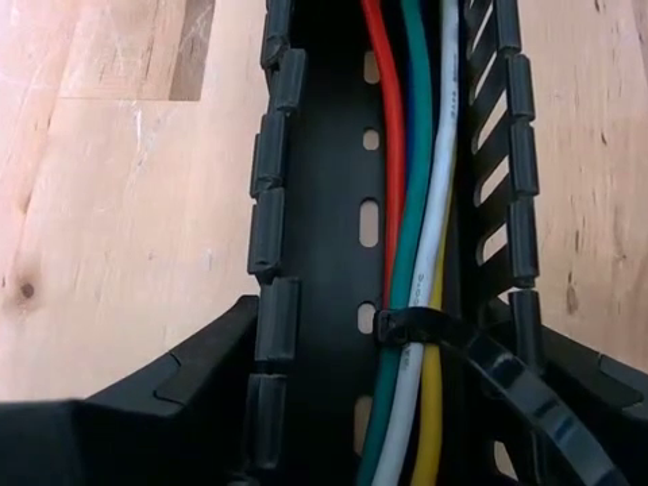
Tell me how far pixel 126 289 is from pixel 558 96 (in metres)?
0.131

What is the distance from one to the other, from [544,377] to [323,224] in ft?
0.198

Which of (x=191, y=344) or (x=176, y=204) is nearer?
(x=191, y=344)

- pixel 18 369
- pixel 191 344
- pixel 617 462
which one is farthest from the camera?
pixel 18 369

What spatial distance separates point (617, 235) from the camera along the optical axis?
113 millimetres

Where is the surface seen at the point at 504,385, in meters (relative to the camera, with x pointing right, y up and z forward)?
(0.030, -0.024, 0.072)

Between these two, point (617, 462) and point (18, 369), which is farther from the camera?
point (18, 369)

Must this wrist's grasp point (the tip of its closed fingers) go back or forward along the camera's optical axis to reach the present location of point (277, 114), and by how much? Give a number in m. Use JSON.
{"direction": "back", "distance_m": 0.026}

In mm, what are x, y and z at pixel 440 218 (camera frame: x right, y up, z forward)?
(27, 6, 99)

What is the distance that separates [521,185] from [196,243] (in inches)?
3.12

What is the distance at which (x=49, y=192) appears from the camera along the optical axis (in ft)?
0.393

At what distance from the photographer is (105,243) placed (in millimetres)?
116

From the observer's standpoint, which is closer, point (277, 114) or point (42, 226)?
point (277, 114)

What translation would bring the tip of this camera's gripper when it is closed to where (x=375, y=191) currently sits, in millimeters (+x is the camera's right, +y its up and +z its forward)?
(1, 34, 5)

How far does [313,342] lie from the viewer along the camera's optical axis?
10.3cm

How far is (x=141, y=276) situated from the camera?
0.113 m

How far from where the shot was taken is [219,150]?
0.400ft

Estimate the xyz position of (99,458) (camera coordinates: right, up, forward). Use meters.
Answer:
(-0.021, -0.020, 0.041)

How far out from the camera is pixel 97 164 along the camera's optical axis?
0.122 meters

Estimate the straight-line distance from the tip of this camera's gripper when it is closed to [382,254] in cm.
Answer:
1.8

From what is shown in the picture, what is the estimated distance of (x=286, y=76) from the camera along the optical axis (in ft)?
0.279

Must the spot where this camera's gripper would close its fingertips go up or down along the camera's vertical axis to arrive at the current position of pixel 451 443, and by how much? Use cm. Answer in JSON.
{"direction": "down", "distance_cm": 2.4}

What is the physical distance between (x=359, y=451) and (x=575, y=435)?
0.157 ft

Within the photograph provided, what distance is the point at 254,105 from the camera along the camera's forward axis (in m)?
0.125

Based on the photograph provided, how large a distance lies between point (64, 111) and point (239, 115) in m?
0.050

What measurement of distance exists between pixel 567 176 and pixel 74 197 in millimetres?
135

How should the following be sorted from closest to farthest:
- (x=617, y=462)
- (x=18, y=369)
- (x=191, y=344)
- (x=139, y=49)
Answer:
(x=617, y=462) < (x=191, y=344) < (x=18, y=369) < (x=139, y=49)
